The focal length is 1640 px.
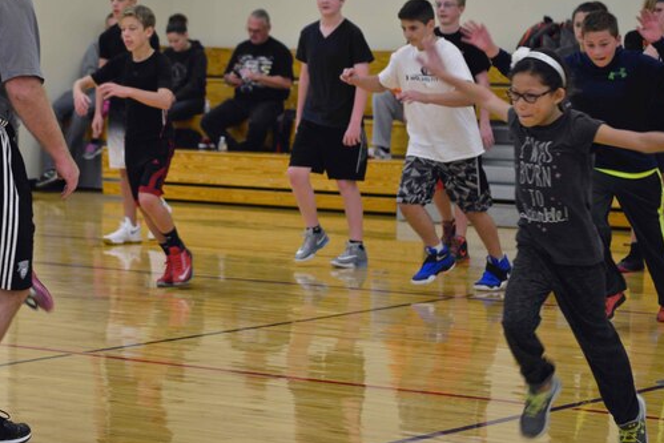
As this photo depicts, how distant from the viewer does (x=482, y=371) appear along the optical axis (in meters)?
7.83

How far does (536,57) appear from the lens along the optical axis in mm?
6205

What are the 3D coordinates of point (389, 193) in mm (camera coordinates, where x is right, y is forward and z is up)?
(531, 15398, 263)

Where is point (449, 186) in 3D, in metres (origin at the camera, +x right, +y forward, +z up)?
(0.75, 10.70, 0.23)

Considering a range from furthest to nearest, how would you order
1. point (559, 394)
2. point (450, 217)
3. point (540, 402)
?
point (450, 217), point (559, 394), point (540, 402)

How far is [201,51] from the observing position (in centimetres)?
1634

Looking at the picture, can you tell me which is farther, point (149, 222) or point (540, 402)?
point (149, 222)

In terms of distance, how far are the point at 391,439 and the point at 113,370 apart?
176cm

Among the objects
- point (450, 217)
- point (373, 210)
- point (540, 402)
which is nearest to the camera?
point (540, 402)

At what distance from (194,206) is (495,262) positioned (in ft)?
19.1

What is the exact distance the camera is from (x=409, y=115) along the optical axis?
10656 mm

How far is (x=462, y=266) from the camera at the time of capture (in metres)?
11.8

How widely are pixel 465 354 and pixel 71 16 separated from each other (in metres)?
9.98

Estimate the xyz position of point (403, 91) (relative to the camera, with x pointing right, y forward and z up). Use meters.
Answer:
(0.42, 9.54, 0.76)

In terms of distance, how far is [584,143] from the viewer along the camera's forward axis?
624cm

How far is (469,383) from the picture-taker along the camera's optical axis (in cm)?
753

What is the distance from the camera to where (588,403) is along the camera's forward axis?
7.13m

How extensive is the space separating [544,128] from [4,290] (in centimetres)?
212

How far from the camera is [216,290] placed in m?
10.4

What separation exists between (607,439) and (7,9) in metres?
2.82

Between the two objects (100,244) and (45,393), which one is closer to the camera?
(45,393)

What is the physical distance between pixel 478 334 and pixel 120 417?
9.29 ft

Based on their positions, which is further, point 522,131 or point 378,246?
point 378,246
